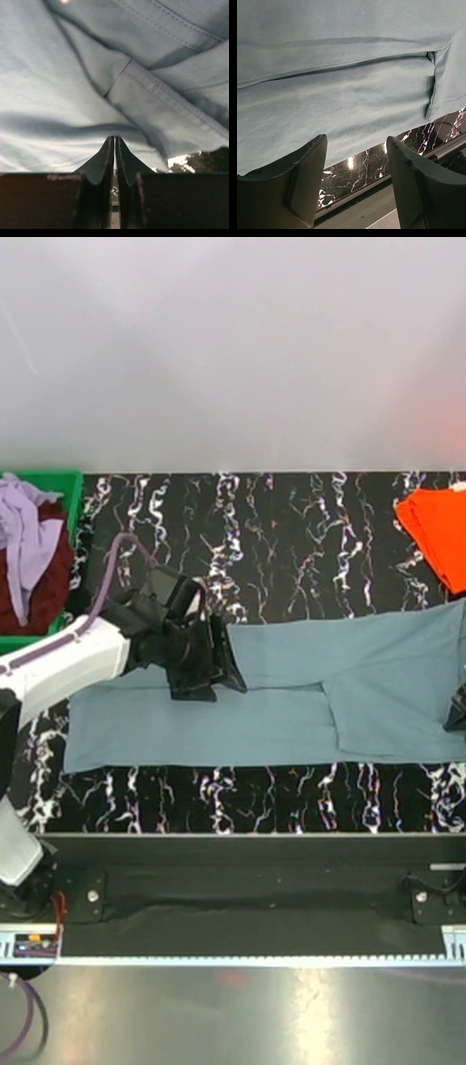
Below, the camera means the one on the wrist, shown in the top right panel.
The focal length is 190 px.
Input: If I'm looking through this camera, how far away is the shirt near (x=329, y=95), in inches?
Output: Roughly 7.4 in.
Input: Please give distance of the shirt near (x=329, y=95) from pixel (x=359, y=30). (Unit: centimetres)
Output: Roughly 6.7 cm.
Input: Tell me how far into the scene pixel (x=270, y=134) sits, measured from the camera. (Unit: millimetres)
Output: Roughly 176 mm.
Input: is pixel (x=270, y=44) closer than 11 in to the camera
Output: Yes.
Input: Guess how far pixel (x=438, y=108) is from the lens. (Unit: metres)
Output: Roughly 0.284 m.
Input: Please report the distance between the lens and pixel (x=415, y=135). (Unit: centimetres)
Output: Roughly 32.9 cm.
